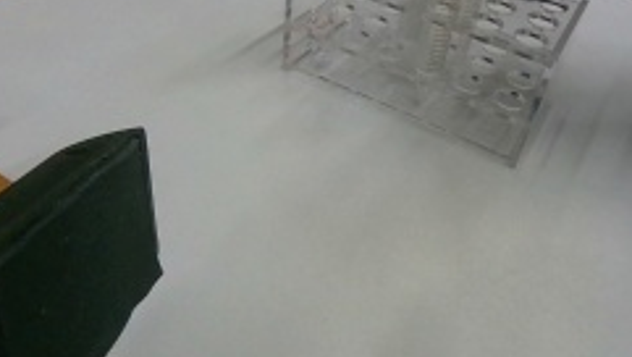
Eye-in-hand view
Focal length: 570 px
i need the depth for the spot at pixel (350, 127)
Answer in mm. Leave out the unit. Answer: 319
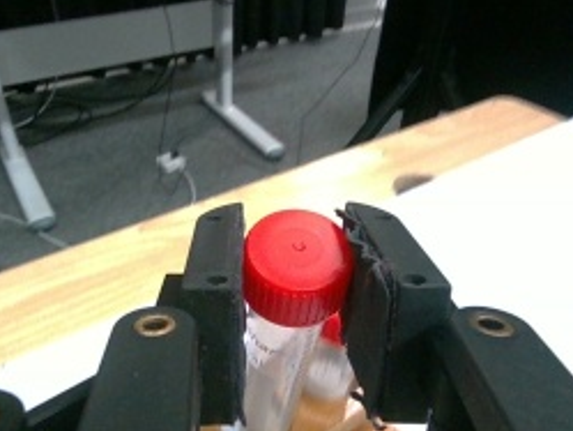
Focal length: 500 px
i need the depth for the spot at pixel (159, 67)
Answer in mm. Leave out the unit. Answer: 2105
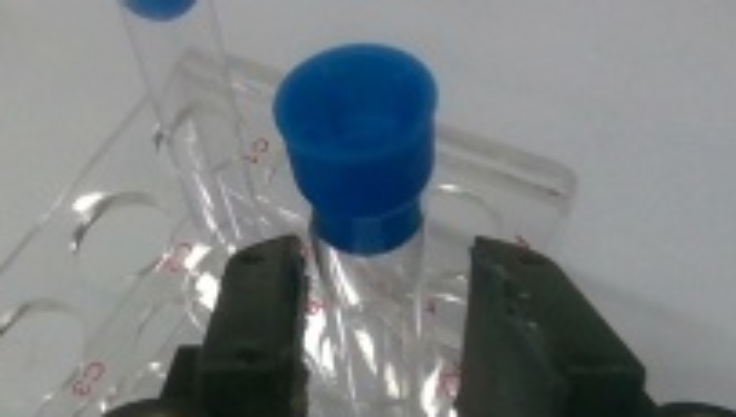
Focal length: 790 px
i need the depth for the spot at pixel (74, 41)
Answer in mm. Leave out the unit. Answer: 265
